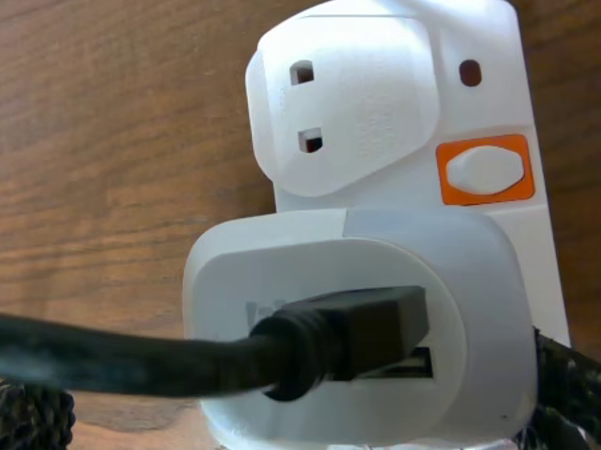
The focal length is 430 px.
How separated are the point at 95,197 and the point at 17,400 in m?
0.107

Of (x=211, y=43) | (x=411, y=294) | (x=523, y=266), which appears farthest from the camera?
(x=211, y=43)

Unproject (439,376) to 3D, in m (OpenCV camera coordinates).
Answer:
(0.023, 0.025, 0.073)

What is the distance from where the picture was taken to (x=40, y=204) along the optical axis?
17.7 cm

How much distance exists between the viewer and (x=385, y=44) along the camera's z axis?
10.7cm

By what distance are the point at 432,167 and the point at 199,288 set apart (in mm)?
61

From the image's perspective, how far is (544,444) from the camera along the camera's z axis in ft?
0.245

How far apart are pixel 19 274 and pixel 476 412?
0.610ft

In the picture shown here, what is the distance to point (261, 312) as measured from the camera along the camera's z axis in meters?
0.082

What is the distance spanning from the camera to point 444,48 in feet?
0.348

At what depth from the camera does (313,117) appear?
4.42 inches

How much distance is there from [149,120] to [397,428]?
13.6 cm

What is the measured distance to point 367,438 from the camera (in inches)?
3.01

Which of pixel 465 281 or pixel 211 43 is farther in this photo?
pixel 211 43

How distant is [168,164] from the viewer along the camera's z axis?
0.519ft

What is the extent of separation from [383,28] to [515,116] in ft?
0.124

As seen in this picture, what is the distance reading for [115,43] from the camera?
16.7 centimetres

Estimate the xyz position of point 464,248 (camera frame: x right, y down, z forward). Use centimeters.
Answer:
(2.8, 0.4, 7.6)

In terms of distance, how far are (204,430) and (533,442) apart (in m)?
0.110

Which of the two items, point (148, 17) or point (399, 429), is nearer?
point (399, 429)

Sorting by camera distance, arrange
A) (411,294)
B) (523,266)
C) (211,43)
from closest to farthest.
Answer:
1. (411,294)
2. (523,266)
3. (211,43)

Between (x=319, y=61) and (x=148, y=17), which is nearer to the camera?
(x=319, y=61)

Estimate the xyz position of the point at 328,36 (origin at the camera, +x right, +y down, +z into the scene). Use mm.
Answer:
(7, -49, 112)
